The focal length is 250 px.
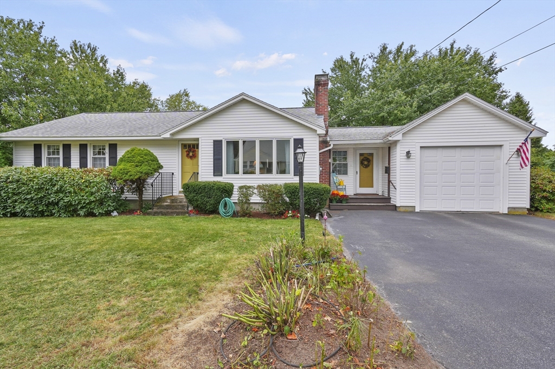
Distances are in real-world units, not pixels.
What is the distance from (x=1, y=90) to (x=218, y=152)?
19.8 meters

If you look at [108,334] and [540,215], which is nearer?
[108,334]

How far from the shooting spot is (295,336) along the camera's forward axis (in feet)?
6.53

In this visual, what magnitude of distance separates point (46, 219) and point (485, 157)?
14.9m

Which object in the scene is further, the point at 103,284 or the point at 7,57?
the point at 7,57

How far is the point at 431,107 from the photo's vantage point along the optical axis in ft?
61.7

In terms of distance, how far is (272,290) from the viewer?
2652 mm

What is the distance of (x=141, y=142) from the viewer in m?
10.7

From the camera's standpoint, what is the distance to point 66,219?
790cm

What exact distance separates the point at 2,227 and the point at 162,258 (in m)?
5.87

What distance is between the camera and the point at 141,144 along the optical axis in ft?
35.3

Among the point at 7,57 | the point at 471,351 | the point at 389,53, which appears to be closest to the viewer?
the point at 471,351

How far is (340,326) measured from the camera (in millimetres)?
2035

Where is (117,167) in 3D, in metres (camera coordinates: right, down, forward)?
(-5.63, -0.61, 8.88)

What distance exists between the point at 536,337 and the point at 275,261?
2536 millimetres

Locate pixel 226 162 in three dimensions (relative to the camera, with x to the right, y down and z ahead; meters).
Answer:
(-1.95, -0.84, 9.57)

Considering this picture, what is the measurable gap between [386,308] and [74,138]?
41.4 feet

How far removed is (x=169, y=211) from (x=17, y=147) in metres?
8.12

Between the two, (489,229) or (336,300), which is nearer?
(336,300)

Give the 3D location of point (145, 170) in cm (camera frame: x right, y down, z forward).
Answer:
(-464, -50, 885)

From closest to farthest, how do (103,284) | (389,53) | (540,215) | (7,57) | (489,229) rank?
(103,284), (489,229), (540,215), (7,57), (389,53)

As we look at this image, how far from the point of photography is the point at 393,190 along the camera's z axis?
1005cm

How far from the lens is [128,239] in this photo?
17.4 feet
